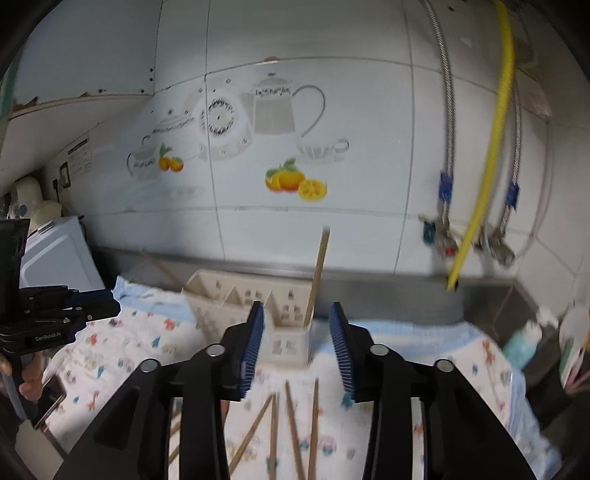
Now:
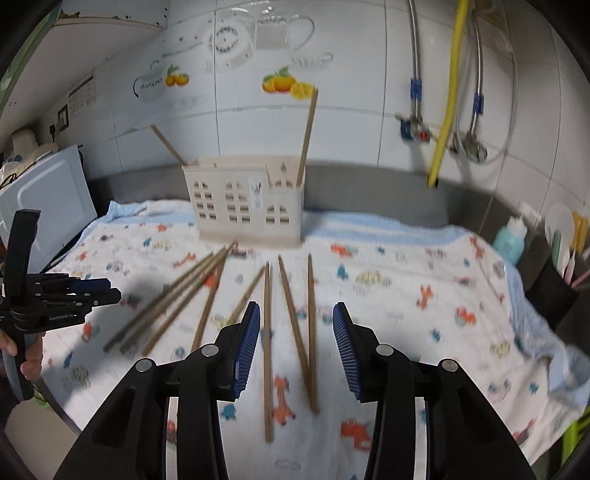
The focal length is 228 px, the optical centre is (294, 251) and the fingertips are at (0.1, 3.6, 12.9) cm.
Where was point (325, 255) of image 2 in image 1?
[332, 378]
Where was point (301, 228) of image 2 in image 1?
[309, 349]
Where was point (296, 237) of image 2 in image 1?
[304, 362]
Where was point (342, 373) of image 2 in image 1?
out of view
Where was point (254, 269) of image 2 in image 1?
[262, 396]
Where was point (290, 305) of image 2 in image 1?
[294, 436]
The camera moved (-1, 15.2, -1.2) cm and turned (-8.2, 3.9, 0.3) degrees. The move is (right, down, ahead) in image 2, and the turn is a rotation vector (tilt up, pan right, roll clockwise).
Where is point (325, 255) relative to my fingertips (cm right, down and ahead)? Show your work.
In image 1: (332, 378)
Lens distortion: too large to triangulate
Depth: about 36.6 cm
Right of the camera = (x - centre x) * depth / focal length = (325 - 294) * 36.6 / 228 = 5.0 cm
Down from the camera = (y - centre y) * depth / focal length = (255 - 251) * 36.6 / 228 = 0.6 cm
From the fingertips = (right, down, depth) - fingertips = (5.0, 0.6, 36.6) - (0.1, 3.6, 12.9) = (4.9, -3.0, 23.7) cm
Between the fingers? no
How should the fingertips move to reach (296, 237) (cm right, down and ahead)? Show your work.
In image 1: (304, 362)
Lens distortion: too large to triangulate
Depth: about 37.1 cm
Right of the camera = (x - centre x) * depth / focal length = (296 - 294) * 37.1 / 228 = 0.3 cm
Down from the camera = (y - centre y) * depth / focal length = (237 - 251) * 37.1 / 228 = -2.3 cm
From the fingertips = (right, down, depth) - fingertips = (0.3, -2.3, 37.1) - (0.1, 3.6, 12.9) = (0.2, -5.9, 24.2) cm
Between the fingers? no
